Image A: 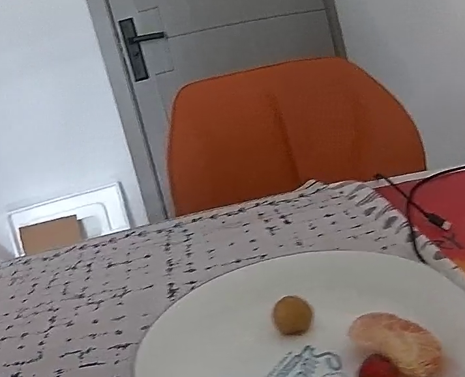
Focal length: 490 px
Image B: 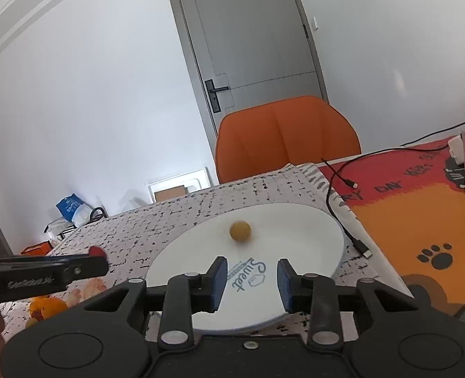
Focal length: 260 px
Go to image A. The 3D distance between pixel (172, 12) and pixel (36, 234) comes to 0.99 m.
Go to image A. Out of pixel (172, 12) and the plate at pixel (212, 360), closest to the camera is the plate at pixel (212, 360).
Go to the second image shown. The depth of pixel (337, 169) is 0.50 m.
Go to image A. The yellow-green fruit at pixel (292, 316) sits 0.32 m from the camera.
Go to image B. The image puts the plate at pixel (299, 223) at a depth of 0.29 m.
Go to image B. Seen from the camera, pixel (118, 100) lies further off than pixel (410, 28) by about 1.12 m.
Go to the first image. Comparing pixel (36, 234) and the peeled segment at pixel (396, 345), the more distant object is pixel (36, 234).
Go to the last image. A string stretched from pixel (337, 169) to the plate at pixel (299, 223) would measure 0.27 m.
